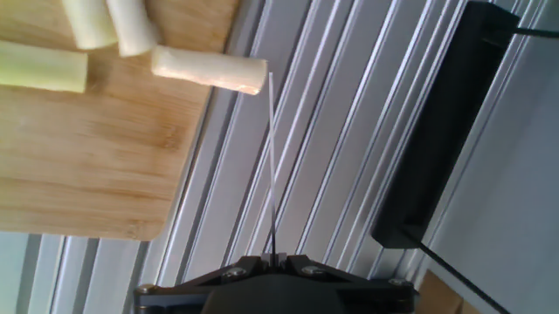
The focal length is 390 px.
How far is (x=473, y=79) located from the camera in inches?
15.38

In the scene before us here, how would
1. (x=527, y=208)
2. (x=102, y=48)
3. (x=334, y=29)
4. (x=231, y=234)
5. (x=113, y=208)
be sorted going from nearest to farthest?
(x=102, y=48) → (x=113, y=208) → (x=334, y=29) → (x=231, y=234) → (x=527, y=208)

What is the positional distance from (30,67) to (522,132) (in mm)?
539

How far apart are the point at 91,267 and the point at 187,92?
0.531ft

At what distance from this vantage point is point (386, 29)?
13.98 inches

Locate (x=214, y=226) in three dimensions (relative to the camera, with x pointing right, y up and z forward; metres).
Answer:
(-0.061, -0.065, 0.353)

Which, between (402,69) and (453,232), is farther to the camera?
(453,232)

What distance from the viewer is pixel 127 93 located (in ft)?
0.87

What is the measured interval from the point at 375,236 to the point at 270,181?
6.24 inches

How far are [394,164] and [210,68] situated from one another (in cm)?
24.0

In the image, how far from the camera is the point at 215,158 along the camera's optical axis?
328mm

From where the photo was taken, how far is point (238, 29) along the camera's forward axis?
11.56 inches

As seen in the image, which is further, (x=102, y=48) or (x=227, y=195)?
(x=227, y=195)

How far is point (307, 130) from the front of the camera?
35.9cm

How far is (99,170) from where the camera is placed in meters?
0.28

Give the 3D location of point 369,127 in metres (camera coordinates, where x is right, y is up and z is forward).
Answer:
(0.086, 0.025, 0.390)

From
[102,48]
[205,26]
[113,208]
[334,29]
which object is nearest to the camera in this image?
[102,48]

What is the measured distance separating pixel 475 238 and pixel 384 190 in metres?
0.23

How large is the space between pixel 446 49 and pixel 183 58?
266 millimetres

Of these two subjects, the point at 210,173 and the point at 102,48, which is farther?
the point at 210,173

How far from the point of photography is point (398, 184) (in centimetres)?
42.5

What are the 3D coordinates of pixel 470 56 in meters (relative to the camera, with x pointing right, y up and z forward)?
(0.181, 0.094, 0.382)

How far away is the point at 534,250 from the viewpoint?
1.766 ft
